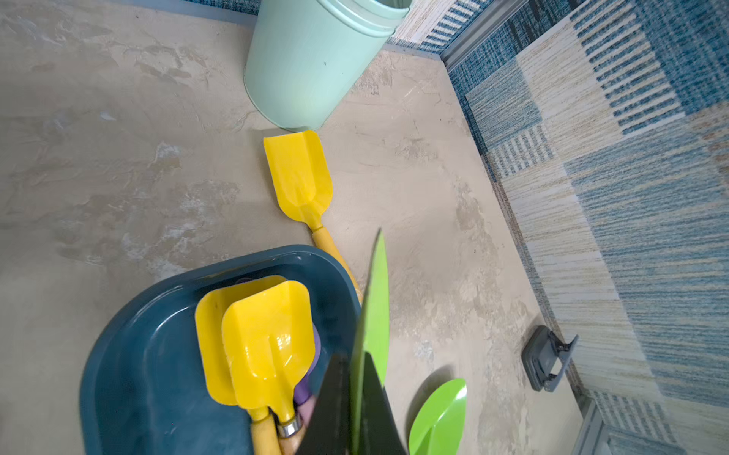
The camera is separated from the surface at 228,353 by 17 cm.
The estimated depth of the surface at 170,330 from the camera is 19 cm.
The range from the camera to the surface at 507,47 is 51 cm.
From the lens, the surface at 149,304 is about 14 cm away.
